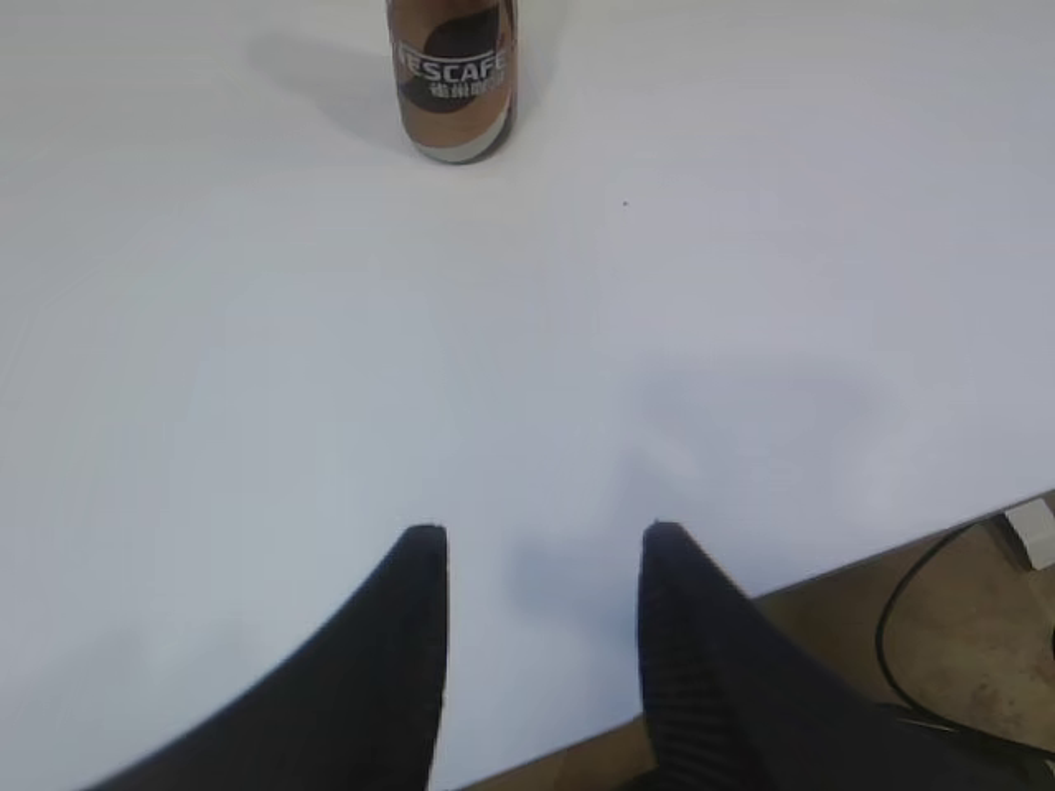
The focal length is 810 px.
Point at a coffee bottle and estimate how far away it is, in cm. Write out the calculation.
Position in the image: (452, 45)
Edges: (398, 81), (515, 81)
Apparent span = 515 − 398 = 117 px
Real span ≈ 5.3 cm
Depth = focal length × real span / apparent span = 810 × 5.3 / 117 = 36.7 cm
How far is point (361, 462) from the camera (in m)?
0.334
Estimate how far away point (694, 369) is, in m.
0.358
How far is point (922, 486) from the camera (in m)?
0.337
